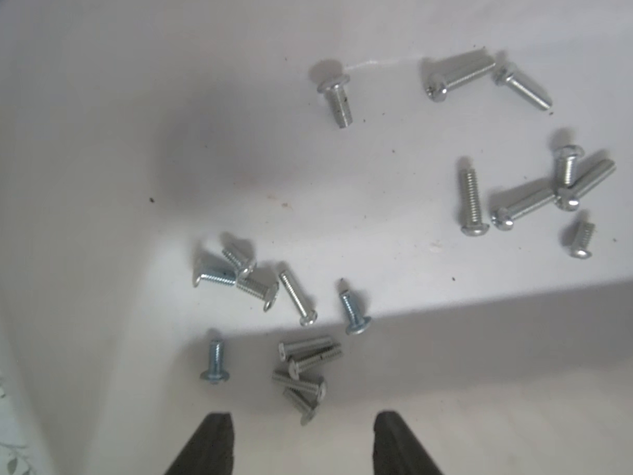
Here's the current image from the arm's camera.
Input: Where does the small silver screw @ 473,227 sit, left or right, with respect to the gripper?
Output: Right
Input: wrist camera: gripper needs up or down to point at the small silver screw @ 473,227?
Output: Up
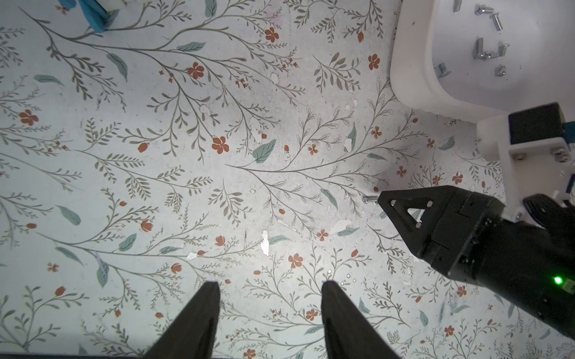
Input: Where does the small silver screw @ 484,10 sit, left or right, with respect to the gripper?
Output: Right
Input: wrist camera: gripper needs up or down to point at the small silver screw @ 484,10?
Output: Up
